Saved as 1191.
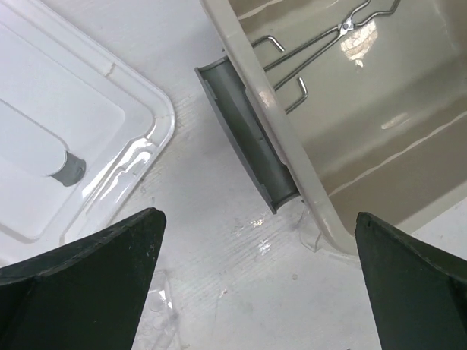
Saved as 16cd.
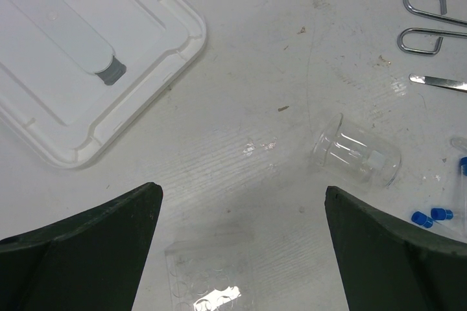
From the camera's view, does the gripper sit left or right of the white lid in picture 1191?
right
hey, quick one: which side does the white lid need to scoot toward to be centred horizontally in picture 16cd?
right
